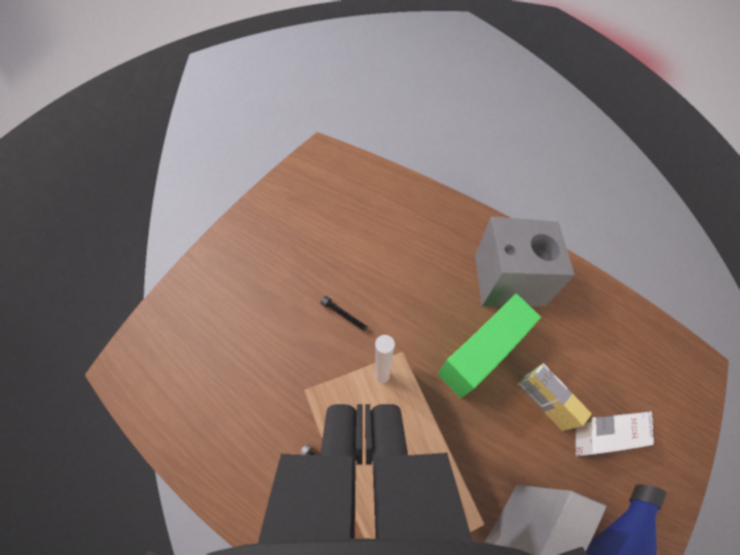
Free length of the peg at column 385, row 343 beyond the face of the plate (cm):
7.0
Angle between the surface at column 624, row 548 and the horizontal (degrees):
51
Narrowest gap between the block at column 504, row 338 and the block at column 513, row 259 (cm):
0.8
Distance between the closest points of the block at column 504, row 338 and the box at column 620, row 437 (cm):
8.8
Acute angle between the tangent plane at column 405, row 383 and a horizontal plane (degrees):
0
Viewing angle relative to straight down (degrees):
30
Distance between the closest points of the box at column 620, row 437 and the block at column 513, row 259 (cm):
10.9
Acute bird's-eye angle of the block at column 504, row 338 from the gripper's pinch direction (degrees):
39
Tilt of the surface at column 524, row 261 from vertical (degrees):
90
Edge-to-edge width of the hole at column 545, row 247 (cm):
2.7
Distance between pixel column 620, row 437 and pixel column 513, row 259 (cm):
17.0
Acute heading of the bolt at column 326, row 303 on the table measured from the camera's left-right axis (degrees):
36
